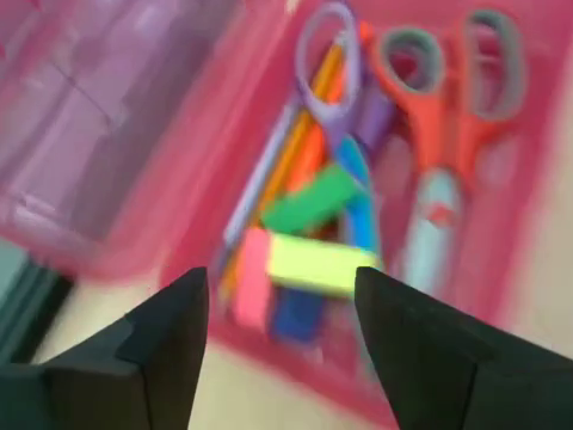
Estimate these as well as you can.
[request] Would shifting the pink eraser at (252, 300) a little to the right in the picture bring it closer to the red scissors there?
[reply] yes
[request] On a slide of this picture viewed from its reverse side, which way from the red scissors is the blue eraser at (297, 317), right or left?
[reply] right
[request] Suppose the pink case at (50, 148) gets bumped rightward in the photo. Does that move it toward the centre?
[reply] yes
